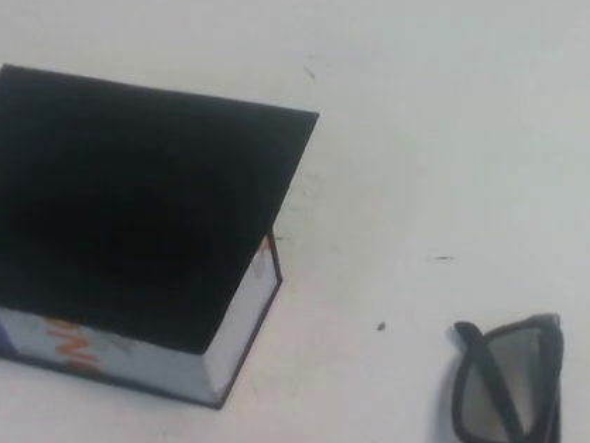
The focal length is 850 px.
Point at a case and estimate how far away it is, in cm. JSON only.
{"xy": [122, 227], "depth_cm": 36.0}
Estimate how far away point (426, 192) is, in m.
0.43
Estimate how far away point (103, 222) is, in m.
0.36
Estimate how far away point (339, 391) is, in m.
0.35
